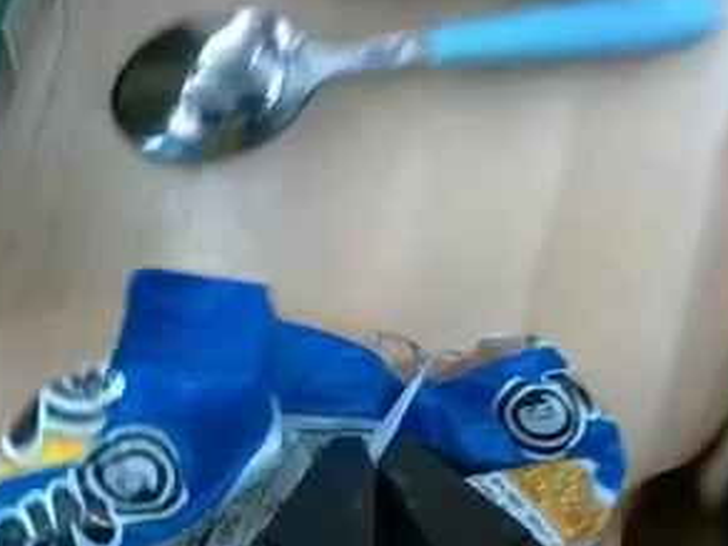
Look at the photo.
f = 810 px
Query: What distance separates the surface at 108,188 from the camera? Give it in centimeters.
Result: 17.0
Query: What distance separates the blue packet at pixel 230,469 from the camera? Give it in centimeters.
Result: 9.9
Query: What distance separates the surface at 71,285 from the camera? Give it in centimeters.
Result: 16.7
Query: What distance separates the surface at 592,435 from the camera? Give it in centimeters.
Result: 12.9
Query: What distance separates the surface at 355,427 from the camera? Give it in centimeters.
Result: 11.3
